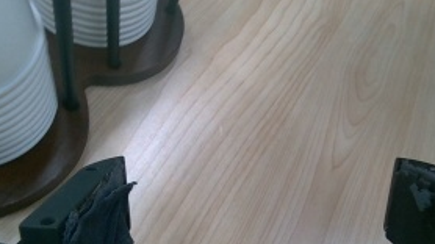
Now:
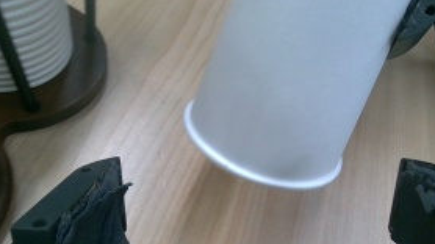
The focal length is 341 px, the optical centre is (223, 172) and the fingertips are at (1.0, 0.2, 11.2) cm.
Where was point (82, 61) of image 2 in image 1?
[161, 30]
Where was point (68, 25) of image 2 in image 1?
out of view
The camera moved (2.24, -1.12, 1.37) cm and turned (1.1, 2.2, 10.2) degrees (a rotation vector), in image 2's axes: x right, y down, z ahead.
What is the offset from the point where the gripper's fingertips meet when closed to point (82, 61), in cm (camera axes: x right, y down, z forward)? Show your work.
Same point in image 1: (161, 30)
Lens distortion: small
Corrected for the turn = (161, 30) rotated by (-1.1, -2.2, -10.2) degrees = (124, 51)
Parallax in x = 124 − 82 = 42 px
Pixels from centre = 124 − 223 = -99 px
Depth = (focal length × move right − pixels from centre × move ahead) / parallax = (341 × 2.24 − (-99) × 1.37) / 42 = (763.84 − (-135.63)) / 42 = 899.47 / 42 = 21.4 cm
Right of the camera ≈ -9.0 cm
Down from the camera ≈ -7.0 cm
Offset = (right, down, depth) − fingertips = (-9.0, -7.0, 21.4) − (1.0, 0.2, 11.2) = (-10.0, -7.2, 10.2) cm
Is that point where the fingertips would close? no
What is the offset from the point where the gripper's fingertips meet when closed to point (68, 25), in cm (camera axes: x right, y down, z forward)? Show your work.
Same point in image 1: out of view, so can't triangulate
Depth by eye ≈ 19.7 cm
Right of the camera = (x − centre x) × depth / focal length = (68 − 223) × 19.7 / 341 = -9.0 cm
Down from the camera = (y − centre y) × depth / focal length = (25 − 172) × 19.7 / 341 = -8.5 cm
Offset = (right, down, depth) − fingertips = (-9.0, -8.5, 19.7) − (1.0, 0.2, 11.2) = (-10.0, -8.7, 8.5) cm
Is that point where the fingertips would close? no
